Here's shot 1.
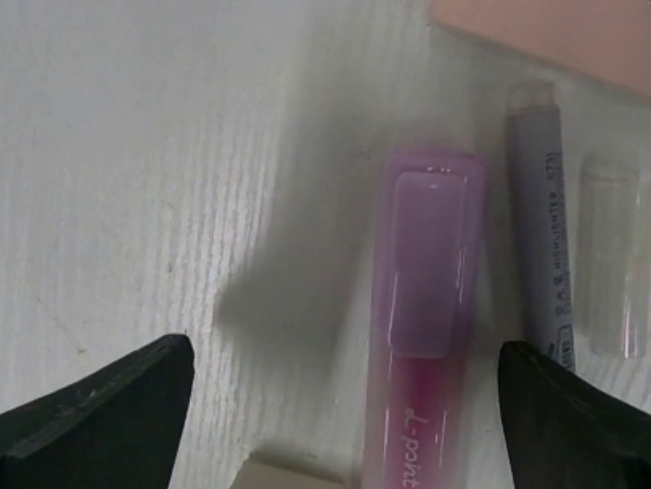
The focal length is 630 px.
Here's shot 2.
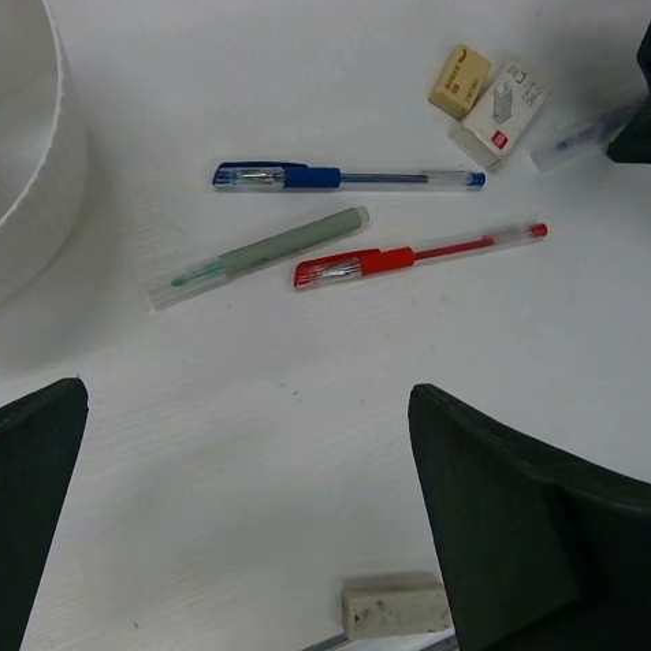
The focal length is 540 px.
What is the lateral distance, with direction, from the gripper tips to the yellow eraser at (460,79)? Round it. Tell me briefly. 11 centimetres to the right, more or less.
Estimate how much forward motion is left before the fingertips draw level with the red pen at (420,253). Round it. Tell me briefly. About 13 centimetres along the axis.
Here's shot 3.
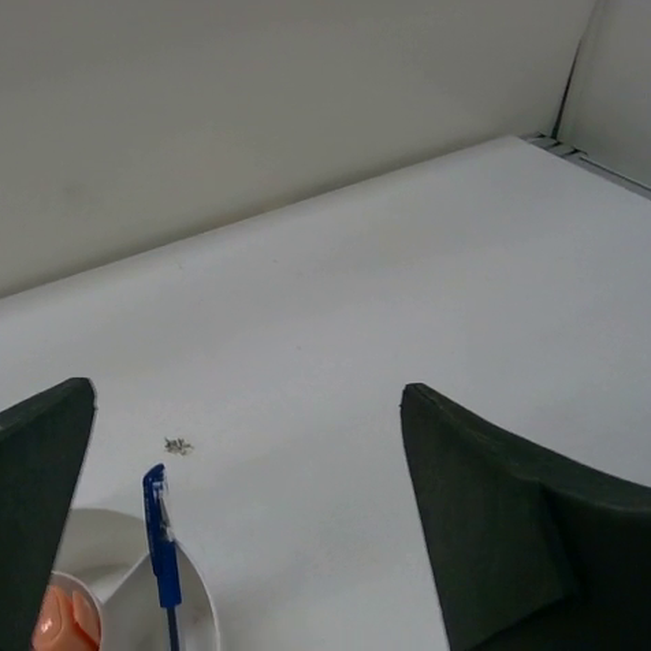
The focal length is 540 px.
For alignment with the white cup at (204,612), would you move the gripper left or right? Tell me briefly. Left!
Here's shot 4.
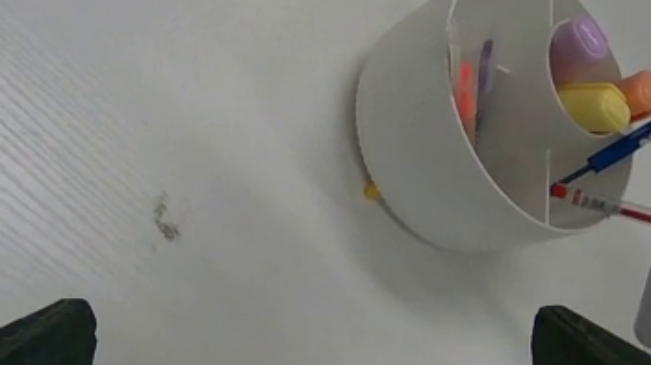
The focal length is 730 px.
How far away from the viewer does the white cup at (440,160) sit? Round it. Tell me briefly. I'd estimate 35 centimetres.
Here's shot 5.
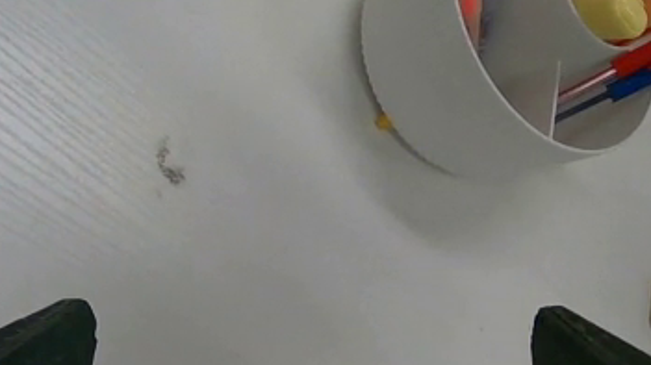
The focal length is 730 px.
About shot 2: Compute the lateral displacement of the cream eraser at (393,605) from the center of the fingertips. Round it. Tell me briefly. Best guess: 7 centimetres to the right.
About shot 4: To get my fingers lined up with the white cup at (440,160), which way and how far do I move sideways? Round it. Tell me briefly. For the white cup at (440,160): 5 centimetres to the right.
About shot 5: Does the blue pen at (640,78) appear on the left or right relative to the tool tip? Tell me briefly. Going by the photo, right.
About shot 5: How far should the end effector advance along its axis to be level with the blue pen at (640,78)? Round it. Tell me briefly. Roughly 22 centimetres.
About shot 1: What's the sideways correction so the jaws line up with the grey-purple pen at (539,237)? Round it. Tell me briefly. Something like 4 centimetres to the right.
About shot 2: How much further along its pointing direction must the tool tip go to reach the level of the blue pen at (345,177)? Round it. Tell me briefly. 15 centimetres ahead.
